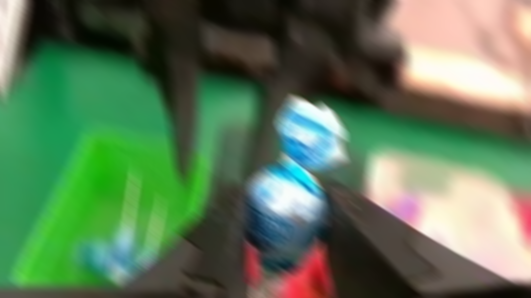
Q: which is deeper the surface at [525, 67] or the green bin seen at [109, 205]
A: surface at [525, 67]
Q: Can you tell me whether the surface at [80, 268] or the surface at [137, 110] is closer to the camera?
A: surface at [80, 268]
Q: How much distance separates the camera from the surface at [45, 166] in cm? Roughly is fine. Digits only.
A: 40
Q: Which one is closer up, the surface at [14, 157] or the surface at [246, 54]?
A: surface at [246, 54]
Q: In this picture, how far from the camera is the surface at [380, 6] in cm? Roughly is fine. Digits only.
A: 244
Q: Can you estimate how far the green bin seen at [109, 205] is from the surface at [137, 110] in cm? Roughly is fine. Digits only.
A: 14
